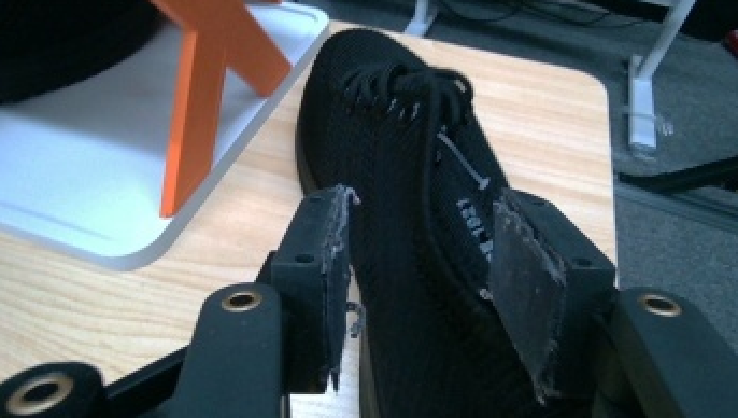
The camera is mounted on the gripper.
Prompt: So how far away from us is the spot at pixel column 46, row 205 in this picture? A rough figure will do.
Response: Looking through the camera, the spot at pixel column 46, row 205 is about 24 cm away.

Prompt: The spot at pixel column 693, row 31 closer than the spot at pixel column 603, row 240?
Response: no

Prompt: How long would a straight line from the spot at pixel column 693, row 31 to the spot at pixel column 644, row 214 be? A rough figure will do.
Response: distance from the spot at pixel column 693, row 31 to the spot at pixel column 644, row 214 is roughly 107 cm

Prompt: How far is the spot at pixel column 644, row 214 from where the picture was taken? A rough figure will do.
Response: The spot at pixel column 644, row 214 lies at roughly 112 cm from the camera.

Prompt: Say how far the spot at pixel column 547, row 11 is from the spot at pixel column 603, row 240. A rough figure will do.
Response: Measured in 3D, the distance from the spot at pixel column 547, row 11 to the spot at pixel column 603, row 240 is 176 cm.

